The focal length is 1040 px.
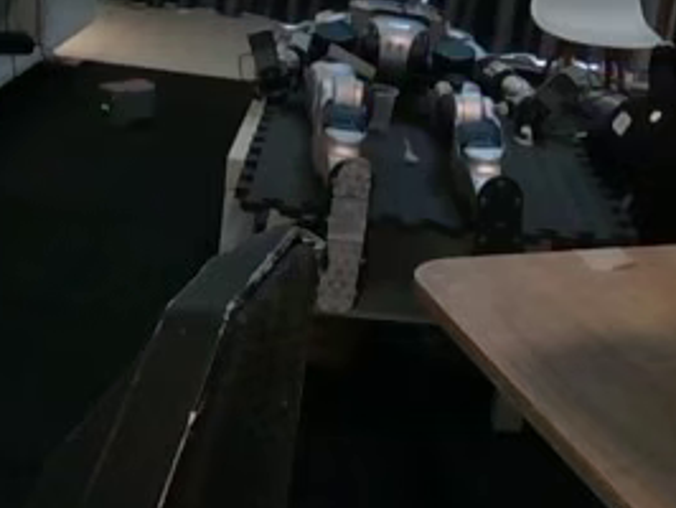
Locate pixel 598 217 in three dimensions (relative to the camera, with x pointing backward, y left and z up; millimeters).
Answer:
(-1379, -354, 48)

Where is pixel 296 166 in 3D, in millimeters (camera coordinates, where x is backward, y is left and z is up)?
(-1487, 56, 126)

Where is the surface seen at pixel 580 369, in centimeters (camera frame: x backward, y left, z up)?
(-51.5, -12.1, -5.8)

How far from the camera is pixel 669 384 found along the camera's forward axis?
0.508m

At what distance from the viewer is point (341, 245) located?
4.187 ft

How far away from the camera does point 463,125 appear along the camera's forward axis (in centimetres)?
143.8

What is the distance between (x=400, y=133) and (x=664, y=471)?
48.86 inches

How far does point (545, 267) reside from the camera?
62.7 cm

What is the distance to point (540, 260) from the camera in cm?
63.4

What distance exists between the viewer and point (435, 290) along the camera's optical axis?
58.4 cm

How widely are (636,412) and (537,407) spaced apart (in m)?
0.048

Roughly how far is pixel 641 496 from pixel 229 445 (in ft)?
1.234

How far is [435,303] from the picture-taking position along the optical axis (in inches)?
22.58

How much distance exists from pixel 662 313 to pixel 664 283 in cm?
4.8

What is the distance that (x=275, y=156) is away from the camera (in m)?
1.524

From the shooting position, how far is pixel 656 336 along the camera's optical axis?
1.827 feet
